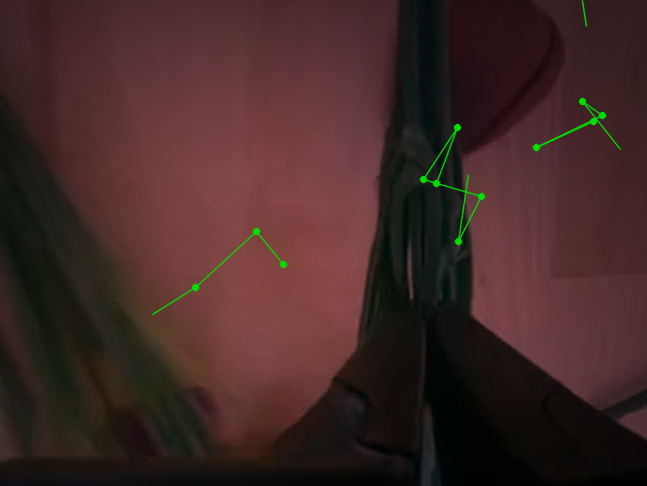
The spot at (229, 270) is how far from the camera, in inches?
6.8 in
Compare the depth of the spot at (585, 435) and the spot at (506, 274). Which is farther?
the spot at (506, 274)
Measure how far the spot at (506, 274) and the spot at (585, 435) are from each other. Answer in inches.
5.2 in
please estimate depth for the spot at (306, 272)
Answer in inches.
7.0 in
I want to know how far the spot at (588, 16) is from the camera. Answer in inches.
7.1 in
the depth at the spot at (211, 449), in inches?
7.0 in
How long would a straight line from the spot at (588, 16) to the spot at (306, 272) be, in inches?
4.5 in
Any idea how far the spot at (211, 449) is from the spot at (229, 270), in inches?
1.9 in
